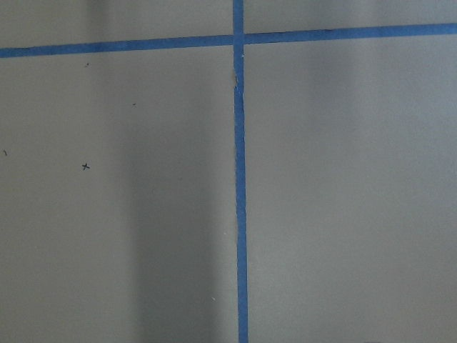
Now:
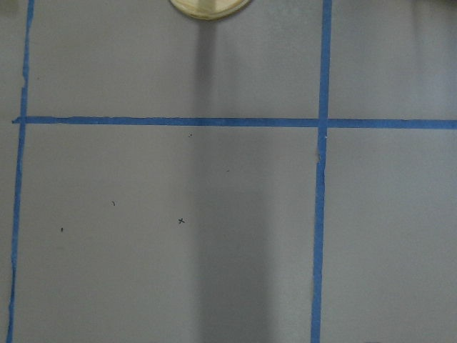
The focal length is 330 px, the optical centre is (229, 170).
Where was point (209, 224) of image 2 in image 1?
[118, 168]
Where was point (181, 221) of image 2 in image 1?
[85, 166]
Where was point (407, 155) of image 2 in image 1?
[332, 71]
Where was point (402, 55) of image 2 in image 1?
out of view
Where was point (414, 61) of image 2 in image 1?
out of view
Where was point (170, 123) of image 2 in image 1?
[61, 51]
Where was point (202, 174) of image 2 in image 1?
[105, 110]
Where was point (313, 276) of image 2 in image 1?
[236, 215]
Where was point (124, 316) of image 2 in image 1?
[31, 280]
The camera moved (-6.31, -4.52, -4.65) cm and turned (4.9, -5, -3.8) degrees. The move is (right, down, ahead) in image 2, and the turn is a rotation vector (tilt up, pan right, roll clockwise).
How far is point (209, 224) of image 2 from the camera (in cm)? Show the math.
Match in image 1: (118, 168)
Lens distortion: small
With the camera's turn undone = (118, 168) rotated by (-4.9, 5, 3.8) degrees = (148, 190)
Parallax in x = 148 - 209 = -61 px
Pixels from centre = 148 - 229 = -81 px
Depth = (focal length × move right - pixels from centre × move ahead) / parallax = (330 × (-6.31) - (-81) × (-4.65)) / (-61) = (-2082.3 - 376.65) / (-61) = -2458.95 / (-61) = 40.3 cm
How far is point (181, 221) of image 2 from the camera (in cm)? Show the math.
Match in image 1: (85, 166)
Lens distortion: small
With the camera's turn undone = (85, 166) rotated by (-4.9, 5, 3.8) degrees = (118, 186)
Parallax in x = 118 - 181 = -63 px
Pixels from centre = 118 - 229 = -111 px
Depth = (focal length × move right - pixels from centre × move ahead) / parallax = (330 × (-6.31) - (-111) × (-4.65)) / (-63) = (-2082.3 - 516.15) / (-63) = -2598.45 / (-63) = 41.2 cm
